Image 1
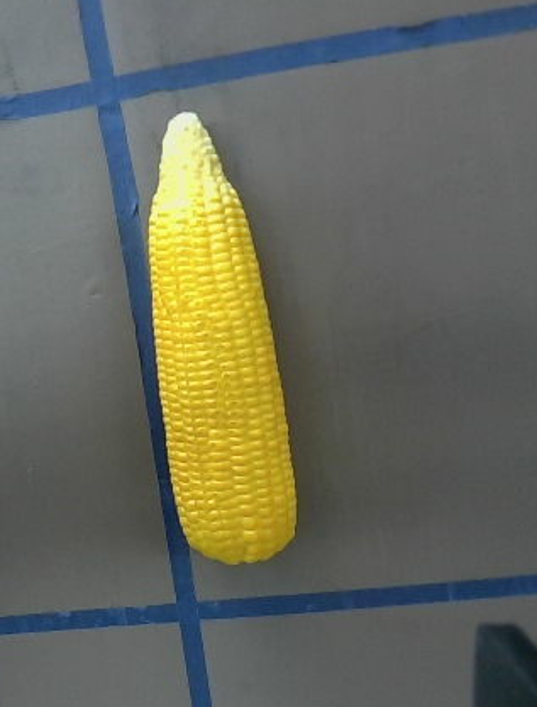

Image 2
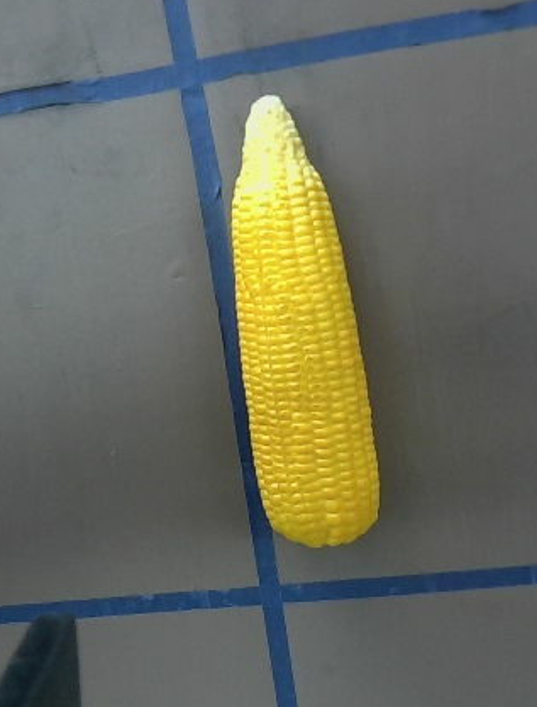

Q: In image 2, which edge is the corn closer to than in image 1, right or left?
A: right
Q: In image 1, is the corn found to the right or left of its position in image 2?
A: left
